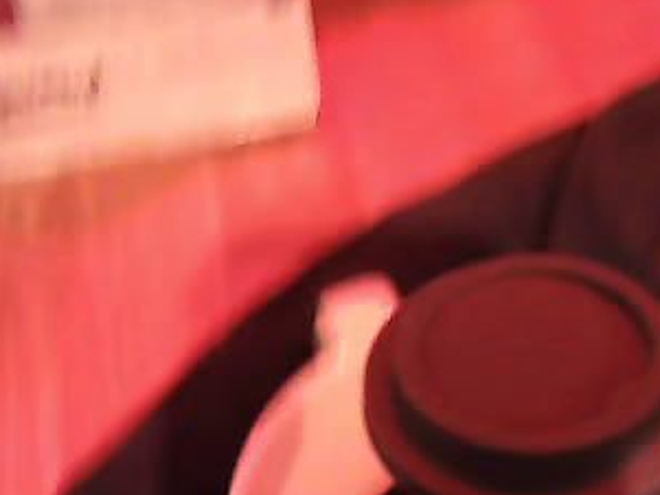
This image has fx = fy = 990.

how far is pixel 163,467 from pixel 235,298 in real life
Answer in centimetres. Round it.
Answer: 7 cm
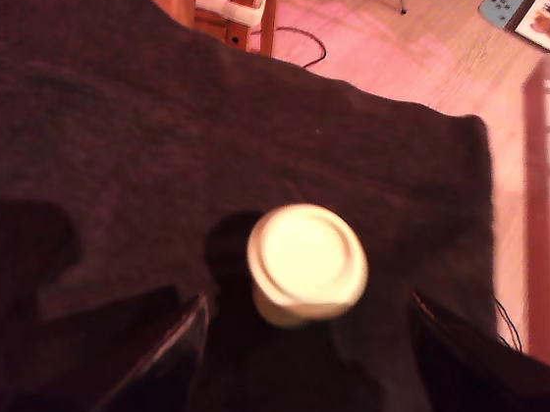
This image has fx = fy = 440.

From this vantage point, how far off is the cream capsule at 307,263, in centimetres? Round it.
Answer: 13 cm
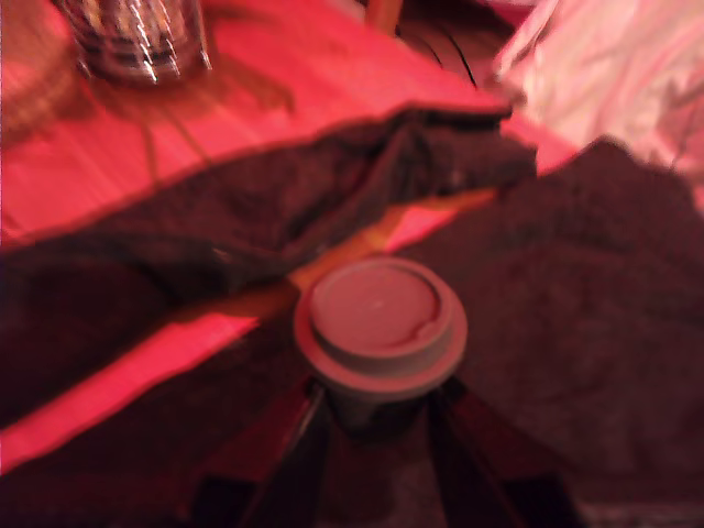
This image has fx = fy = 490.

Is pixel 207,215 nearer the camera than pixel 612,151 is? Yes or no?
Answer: yes
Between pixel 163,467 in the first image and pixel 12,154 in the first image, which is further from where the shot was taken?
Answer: pixel 12,154 in the first image
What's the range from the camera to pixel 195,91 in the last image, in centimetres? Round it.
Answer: 35 cm
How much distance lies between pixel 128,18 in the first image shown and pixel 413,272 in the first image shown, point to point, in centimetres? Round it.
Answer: 11 cm
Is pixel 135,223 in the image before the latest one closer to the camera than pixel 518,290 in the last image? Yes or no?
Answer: yes
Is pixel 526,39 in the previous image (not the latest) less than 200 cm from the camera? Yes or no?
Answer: yes
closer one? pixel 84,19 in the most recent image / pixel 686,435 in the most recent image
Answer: pixel 686,435 in the most recent image
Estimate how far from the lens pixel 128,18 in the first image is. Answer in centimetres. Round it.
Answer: 30 cm
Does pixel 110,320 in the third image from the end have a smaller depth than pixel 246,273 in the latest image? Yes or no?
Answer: no
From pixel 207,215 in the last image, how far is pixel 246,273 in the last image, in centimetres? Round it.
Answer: 5 cm
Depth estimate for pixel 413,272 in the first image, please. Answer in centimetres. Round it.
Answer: 27 cm
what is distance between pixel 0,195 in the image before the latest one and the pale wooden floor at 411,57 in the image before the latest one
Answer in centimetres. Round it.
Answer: 148 cm
